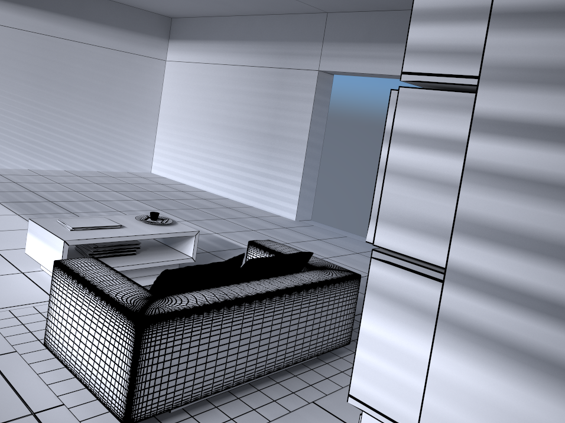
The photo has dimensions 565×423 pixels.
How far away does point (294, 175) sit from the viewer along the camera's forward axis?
25.3 feet

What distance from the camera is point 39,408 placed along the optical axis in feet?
8.26

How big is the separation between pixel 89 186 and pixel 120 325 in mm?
6084

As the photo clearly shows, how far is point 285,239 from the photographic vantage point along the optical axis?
21.2 ft

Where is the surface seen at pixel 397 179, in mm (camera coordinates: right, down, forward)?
(285, -81, 1287)

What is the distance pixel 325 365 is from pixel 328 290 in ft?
1.62

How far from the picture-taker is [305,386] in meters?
3.08

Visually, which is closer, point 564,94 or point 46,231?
point 564,94

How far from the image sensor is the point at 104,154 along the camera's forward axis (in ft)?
31.2

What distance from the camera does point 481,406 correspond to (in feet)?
3.22

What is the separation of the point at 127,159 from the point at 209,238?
15.1 feet

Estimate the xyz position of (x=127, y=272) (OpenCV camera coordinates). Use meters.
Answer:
(-1.25, 0.49, 4.31)

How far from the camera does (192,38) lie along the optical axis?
9.32m

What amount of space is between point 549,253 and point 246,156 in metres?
7.65

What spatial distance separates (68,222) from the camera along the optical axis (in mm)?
4144

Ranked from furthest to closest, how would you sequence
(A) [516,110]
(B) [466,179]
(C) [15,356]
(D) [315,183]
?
(D) [315,183]
(C) [15,356]
(B) [466,179]
(A) [516,110]

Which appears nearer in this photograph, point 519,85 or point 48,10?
point 519,85

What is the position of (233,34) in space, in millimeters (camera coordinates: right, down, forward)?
(-828, -2991, 8548)

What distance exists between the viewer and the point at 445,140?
1196 millimetres

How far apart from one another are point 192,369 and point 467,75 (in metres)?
1.94

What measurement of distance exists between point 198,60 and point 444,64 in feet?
28.1

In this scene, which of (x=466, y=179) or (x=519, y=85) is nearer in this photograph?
(x=519, y=85)

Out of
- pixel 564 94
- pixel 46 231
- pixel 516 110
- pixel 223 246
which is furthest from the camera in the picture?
pixel 223 246
